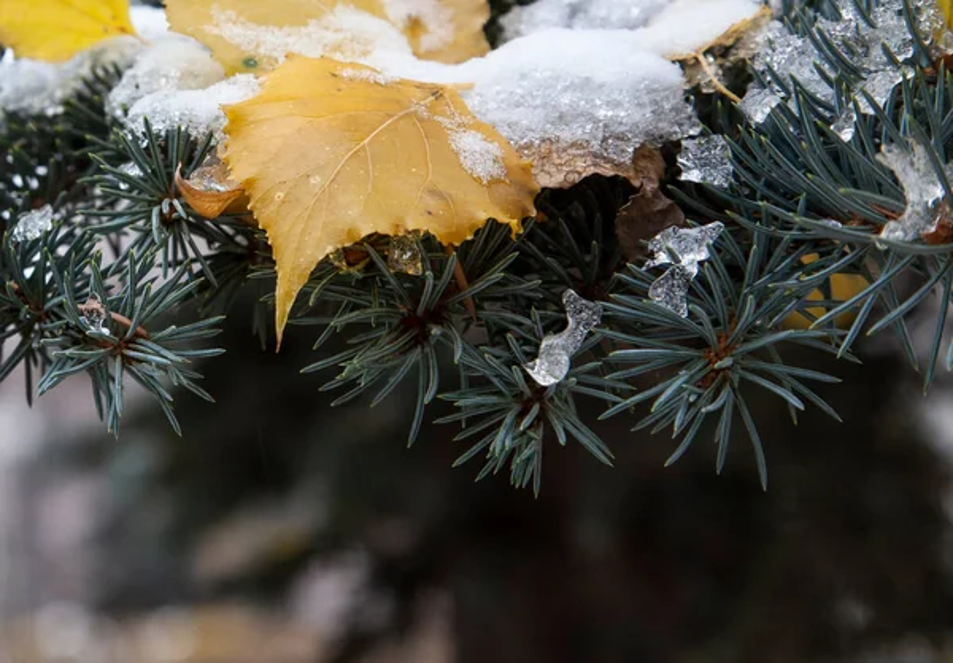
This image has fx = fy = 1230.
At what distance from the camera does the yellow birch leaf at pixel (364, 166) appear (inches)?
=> 8.1in, roughly.
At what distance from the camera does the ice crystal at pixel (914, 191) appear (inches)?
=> 7.4in, roughly.
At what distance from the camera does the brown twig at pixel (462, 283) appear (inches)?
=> 8.6in, roughly.
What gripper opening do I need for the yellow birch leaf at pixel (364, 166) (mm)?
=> Probably around 48mm.
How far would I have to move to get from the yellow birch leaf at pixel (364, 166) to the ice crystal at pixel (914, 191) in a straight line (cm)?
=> About 8.8cm, straight-line.
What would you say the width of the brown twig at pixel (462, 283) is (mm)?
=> Approximately 2mm.
